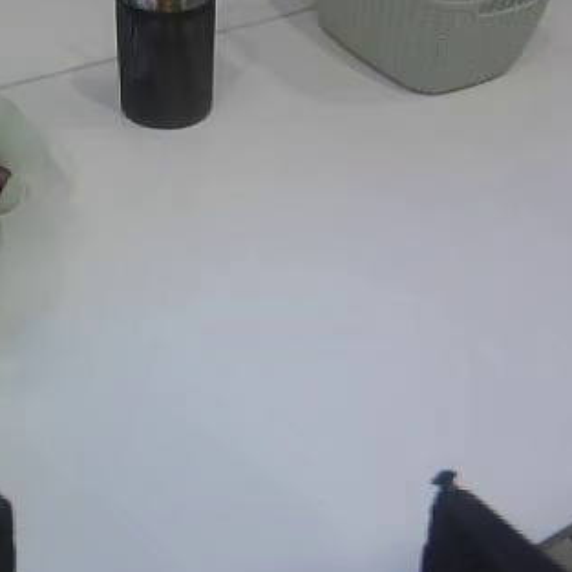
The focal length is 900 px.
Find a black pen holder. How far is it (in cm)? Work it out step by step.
Pixel: (161, 46)
Edges: (117, 54), (213, 47)
Span in the image = sqrt((213 - 117)^2 + (54 - 47)^2) = 96 px
Real span: about 7.9 cm
Distance from the camera = focal length * real span / span in the image = 900 * 7.9 / 96 = 74.1 cm
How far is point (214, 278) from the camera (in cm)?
62.2
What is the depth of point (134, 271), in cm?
62.6
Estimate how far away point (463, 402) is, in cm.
54.3
